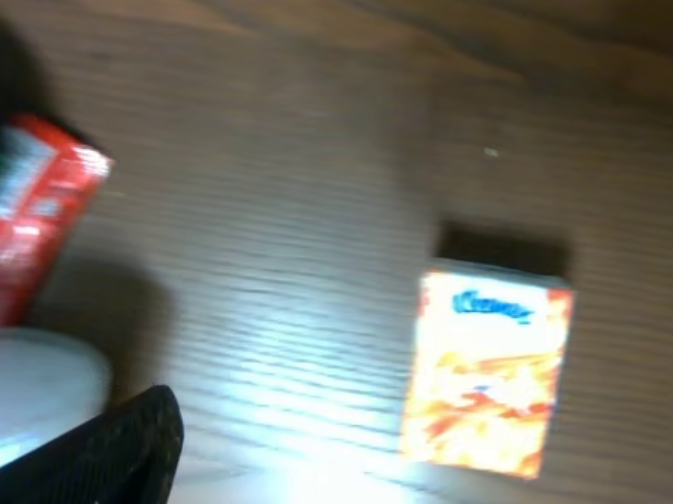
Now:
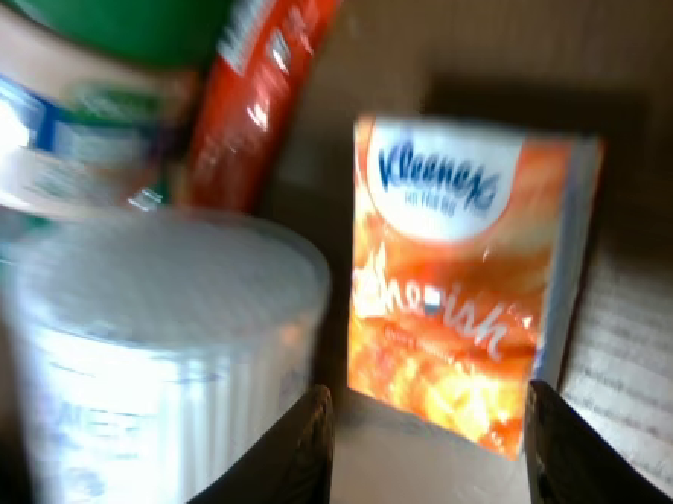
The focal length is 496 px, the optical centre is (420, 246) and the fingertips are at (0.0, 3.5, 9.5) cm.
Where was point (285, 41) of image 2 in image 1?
[55, 202]
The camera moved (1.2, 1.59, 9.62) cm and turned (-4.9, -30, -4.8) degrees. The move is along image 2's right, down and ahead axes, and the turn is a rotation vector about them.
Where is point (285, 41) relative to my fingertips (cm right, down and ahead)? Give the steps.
Match in image 1: (55, 202)
Lens distortion: small
Without the rotation = (55, 202) rotated by (4.9, 30, 4.8) degrees = (368, 155)
Disparity in y = 155 - 41 = 114 px
Pixels from centre = 155 - 246 = -91 px
Depth = (focal length · move down - pixels from centre · move ahead) / disparity = (496 · 1.59 - (-91) · 9.62) / 114 = (788.64 - (-875.42)) / 114 = 1664.06 / 114 = 14.6 cm
Right of the camera = (x - centre x) · depth / focal length = (285 - 420) · 14.6 / 496 = -4.0 cm
Down from the camera = (y - centre y) · depth / focal length = (41 - 246) · 14.6 / 496 = -6.0 cm
Offset = (right, down, depth) - fingertips = (-4.0, -6.0, 14.6) - (0.0, 3.5, 9.5) = (-4.0, -9.5, 5.1) cm
Between the fingers? no
